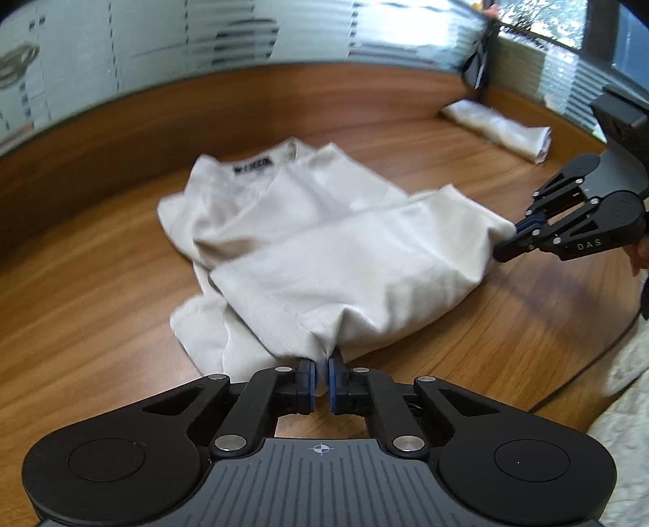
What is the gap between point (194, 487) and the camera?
4.2 centimetres

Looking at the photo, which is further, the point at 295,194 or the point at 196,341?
the point at 295,194

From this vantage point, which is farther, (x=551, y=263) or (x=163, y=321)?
(x=551, y=263)

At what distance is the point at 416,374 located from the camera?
19.4 centimetres

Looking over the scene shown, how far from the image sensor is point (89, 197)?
0.989 feet

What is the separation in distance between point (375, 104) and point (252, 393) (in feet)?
1.896

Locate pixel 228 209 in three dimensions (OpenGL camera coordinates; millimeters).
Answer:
(-99, 65, -292)

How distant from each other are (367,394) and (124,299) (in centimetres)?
22.5

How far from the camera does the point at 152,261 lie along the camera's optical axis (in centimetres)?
24.8

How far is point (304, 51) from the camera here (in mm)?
366

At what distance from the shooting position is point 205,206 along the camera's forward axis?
0.928 feet

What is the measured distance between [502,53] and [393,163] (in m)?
0.613

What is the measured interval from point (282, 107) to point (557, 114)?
2.299 ft

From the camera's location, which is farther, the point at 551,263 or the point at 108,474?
the point at 551,263

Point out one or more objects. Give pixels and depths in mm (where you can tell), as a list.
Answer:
- wooden table (101, 283): 224 mm
- cream shirt (324, 251)
- thin dark cable (589, 365)
- folded pale garment (499, 129): 579 mm

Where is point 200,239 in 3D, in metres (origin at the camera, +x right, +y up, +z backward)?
(-0.108, 0.029, -0.242)

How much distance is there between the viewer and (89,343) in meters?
0.181

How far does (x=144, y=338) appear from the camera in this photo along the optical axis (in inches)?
7.62
